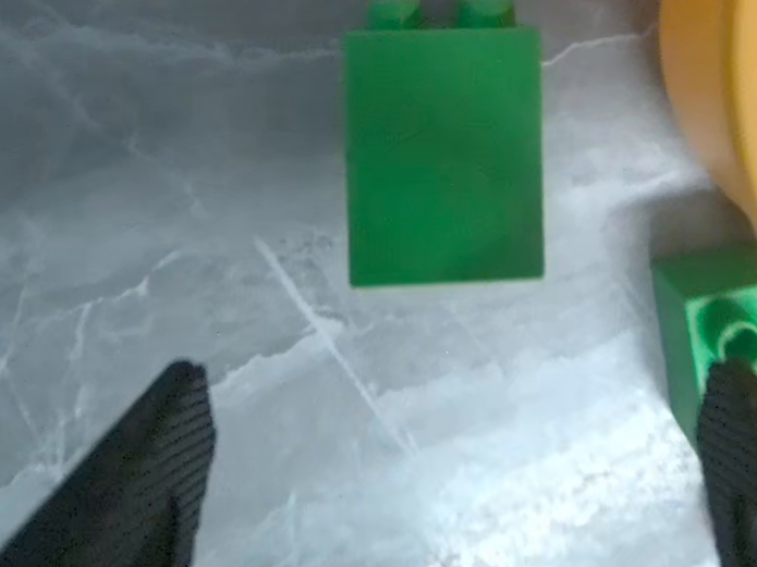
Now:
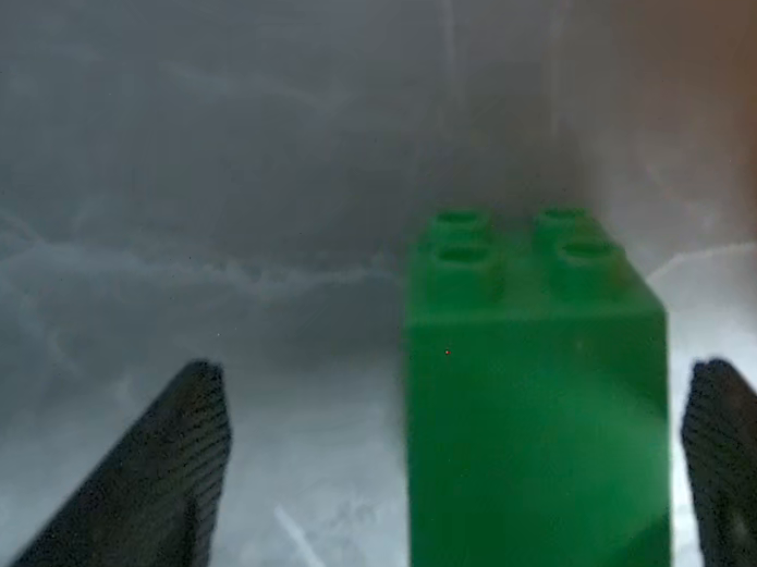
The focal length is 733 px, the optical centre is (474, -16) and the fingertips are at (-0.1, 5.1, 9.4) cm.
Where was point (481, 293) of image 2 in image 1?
[407, 25]
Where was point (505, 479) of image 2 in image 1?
[422, 154]
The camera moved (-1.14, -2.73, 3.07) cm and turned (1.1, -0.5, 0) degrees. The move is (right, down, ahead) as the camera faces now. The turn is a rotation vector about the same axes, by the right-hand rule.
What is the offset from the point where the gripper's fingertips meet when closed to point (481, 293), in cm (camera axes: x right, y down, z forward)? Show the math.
Same point in image 1: (407, 25)
Lens distortion: small
Without the rotation = (407, 25) rotated by (-1.1, 0.5, 0) degrees = (413, 39)
Disparity in y = 39 − 293 = -254 px
Pixels from centre = 39 − (-16) = 55 px
Depth = (focal length × move down − pixels from centre × move ahead) ÷ disparity = (733 × (-2.73) − 55 × 3.07) ÷ (-254) = (-2001.09 − 168.85) ÷ (-254) = -2169.94 ÷ (-254) = 8.5 cm
Right of the camera ≈ 0.1 cm
Down from the camera ≈ 3.4 cm
From the fingertips = (right, down, depth) − fingertips = (0.1, 3.4, 8.5) − (-0.1, 5.1, 9.4) = (0.2, -1.7, -0.9) cm
Between the fingers? no
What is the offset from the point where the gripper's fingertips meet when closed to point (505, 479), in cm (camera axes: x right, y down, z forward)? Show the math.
Same point in image 1: (422, 154)
Lens distortion: small
Without the rotation = (422, 154) rotated by (-1.1, 0.5, 0) degrees = (428, 169)
Disparity in y = 169 − 479 = -310 px
Pixels from centre = 169 − (-16) = 185 px
Depth = (focal length × move down − pixels from centre × move ahead) ÷ disparity = (733 × (-2.73) − 185 × 3.07) ÷ (-310) = (-2001.09 − 567.95) ÷ (-310) = -2569.04 ÷ (-310) = 8.3 cm
Right of the camera ≈ 0.4 cm
Down from the camera ≈ 5.3 cm
From the fingertips = (right, down, depth) − fingertips = (0.4, 5.3, 8.3) − (-0.1, 5.1, 9.4) = (0.5, 0.2, -1.1) cm
Between the fingers? yes
